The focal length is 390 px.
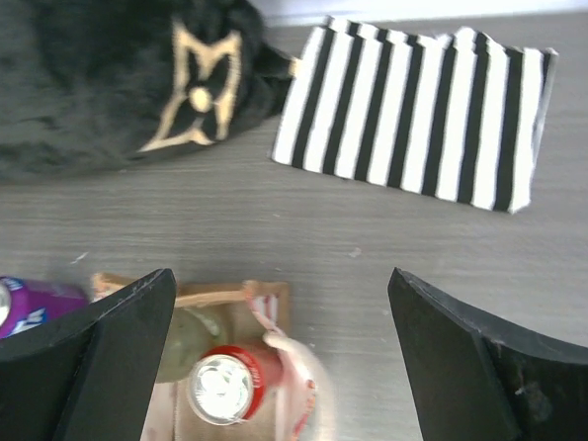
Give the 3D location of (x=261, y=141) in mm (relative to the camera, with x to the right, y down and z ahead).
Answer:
(-41, -98, 488)

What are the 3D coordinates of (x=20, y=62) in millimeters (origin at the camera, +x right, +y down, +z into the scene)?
(-214, -123, 299)

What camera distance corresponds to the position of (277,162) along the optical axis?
1.567 feet

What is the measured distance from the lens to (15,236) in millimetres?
500

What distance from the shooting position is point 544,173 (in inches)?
16.99

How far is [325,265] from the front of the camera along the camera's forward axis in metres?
0.44

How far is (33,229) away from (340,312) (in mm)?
411

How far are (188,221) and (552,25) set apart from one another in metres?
0.50

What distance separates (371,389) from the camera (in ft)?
1.30

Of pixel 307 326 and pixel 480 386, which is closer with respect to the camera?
pixel 480 386

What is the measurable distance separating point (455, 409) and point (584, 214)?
0.42 meters

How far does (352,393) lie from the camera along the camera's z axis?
399 mm

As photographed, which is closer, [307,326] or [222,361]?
[222,361]

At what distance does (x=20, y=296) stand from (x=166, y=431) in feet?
0.66

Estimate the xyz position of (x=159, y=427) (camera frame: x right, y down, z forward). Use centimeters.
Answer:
(-13.8, 21.2, 38.5)

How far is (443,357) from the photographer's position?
0.10 meters

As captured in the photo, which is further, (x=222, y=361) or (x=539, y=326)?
(x=539, y=326)

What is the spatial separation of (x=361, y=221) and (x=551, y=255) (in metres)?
0.20

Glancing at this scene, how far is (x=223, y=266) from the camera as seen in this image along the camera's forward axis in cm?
45.3

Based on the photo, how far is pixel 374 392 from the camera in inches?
15.60

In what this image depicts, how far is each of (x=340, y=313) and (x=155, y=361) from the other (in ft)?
1.03

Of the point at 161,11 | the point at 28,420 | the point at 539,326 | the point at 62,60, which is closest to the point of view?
the point at 28,420

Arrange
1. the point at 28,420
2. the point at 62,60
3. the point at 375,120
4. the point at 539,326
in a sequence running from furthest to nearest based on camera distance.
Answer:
the point at 375,120, the point at 539,326, the point at 62,60, the point at 28,420
